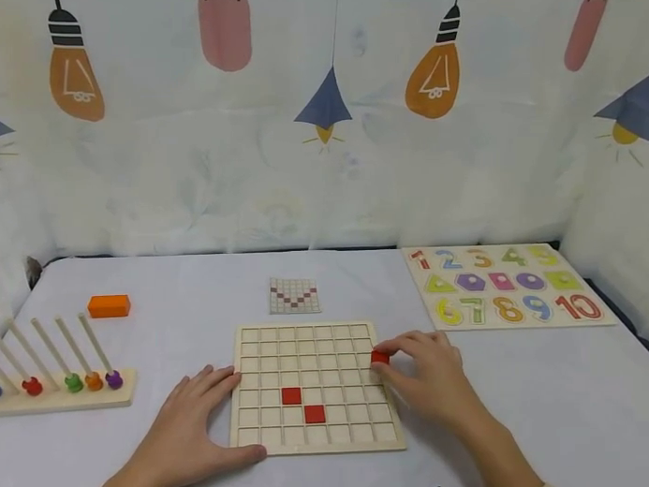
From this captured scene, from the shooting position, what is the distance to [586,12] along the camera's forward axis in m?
0.648

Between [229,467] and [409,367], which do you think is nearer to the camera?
[229,467]

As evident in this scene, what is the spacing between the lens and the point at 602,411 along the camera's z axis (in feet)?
2.144

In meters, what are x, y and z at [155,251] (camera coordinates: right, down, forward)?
(-0.337, 0.018, 0.838)

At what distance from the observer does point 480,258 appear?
2.942ft

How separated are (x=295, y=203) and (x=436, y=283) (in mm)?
307

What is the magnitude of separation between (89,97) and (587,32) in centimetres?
74.9

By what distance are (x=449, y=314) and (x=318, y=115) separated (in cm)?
42.7

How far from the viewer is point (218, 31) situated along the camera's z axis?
60.1 cm

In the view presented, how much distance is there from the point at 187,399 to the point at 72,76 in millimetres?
537

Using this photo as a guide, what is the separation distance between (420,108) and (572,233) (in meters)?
0.481

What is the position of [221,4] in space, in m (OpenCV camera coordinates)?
(-0.142, -0.365, 0.577)

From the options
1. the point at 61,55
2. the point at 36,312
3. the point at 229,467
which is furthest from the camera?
the point at 36,312

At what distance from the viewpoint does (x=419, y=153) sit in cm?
81.8

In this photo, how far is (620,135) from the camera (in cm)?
78.0

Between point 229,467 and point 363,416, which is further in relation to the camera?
point 363,416

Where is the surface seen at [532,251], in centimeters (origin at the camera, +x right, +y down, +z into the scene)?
(41.2, 1.8, 91.9)

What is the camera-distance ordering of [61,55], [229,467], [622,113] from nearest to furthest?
[229,467] → [61,55] → [622,113]

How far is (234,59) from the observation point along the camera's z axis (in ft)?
2.071

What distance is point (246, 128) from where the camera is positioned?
712mm

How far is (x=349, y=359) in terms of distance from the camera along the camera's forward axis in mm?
668

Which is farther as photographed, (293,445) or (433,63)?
(433,63)

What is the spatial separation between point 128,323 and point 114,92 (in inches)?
16.14
